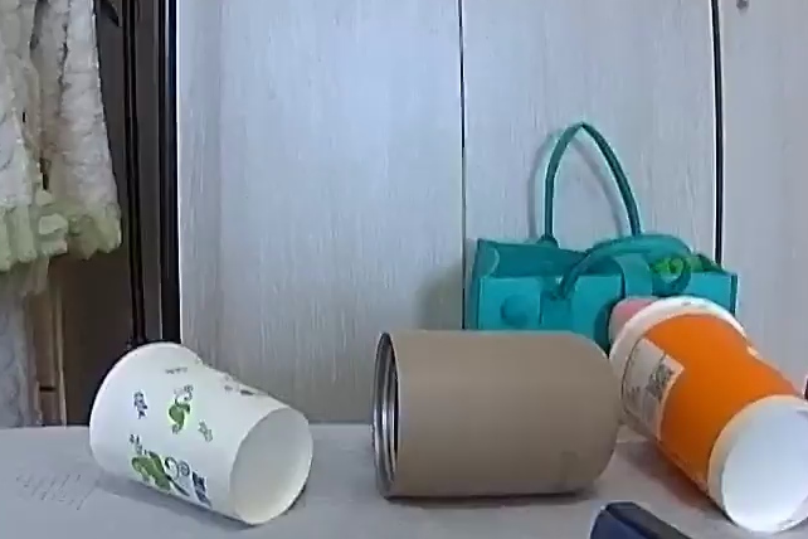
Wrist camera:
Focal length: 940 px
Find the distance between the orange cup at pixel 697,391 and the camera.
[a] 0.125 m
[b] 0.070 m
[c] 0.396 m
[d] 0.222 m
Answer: c
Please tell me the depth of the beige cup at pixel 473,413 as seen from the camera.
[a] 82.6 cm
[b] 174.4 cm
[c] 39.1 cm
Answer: c
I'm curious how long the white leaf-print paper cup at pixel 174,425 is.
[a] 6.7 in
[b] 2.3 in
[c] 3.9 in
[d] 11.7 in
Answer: c
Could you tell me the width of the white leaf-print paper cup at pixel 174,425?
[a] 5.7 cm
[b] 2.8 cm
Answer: a
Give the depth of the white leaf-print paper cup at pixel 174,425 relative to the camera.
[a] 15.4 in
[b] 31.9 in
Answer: a
